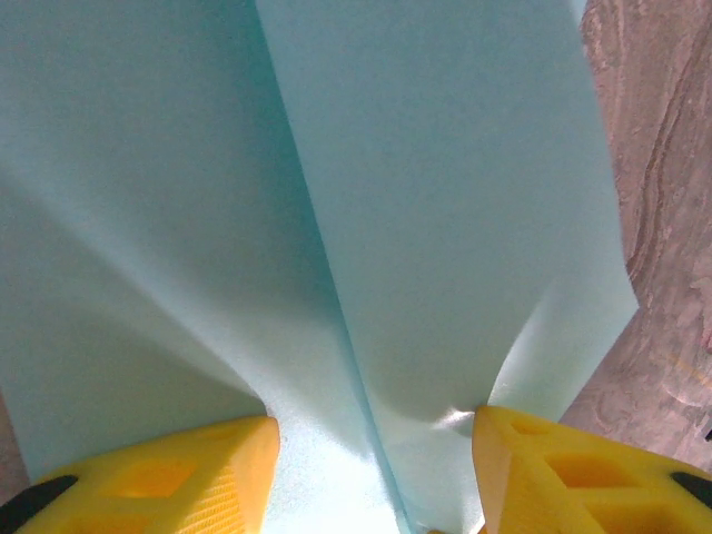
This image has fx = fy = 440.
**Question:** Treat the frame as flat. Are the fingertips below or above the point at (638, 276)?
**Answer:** below

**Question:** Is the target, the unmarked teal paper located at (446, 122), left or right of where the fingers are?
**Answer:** right

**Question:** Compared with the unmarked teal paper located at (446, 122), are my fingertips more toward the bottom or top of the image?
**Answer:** bottom

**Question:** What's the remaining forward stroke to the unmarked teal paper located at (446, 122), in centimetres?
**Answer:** about 0.9 centimetres

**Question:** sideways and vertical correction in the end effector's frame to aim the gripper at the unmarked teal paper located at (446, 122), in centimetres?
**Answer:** right: 1.3 centimetres, up: 6.2 centimetres

